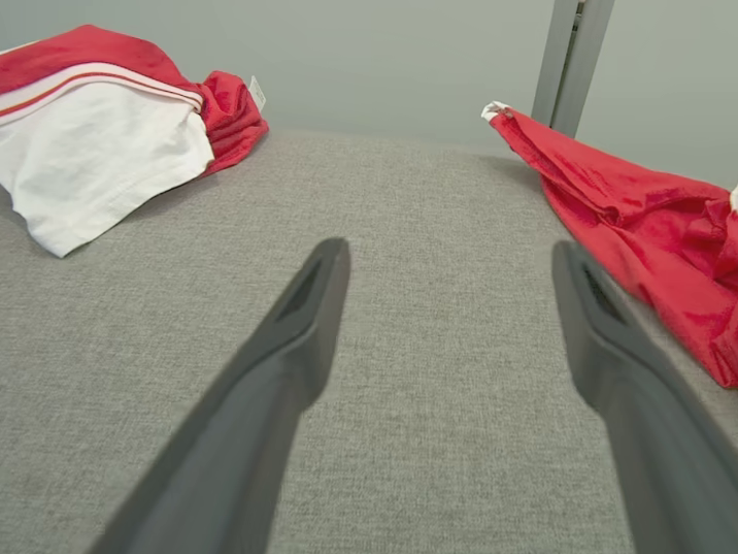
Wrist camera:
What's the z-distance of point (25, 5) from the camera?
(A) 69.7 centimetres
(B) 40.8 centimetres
A
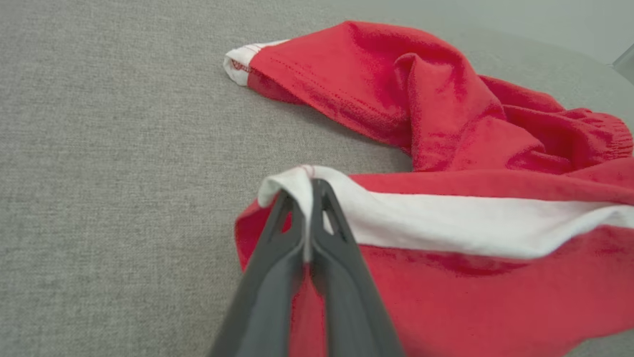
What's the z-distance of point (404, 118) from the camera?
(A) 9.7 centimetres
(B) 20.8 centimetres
B
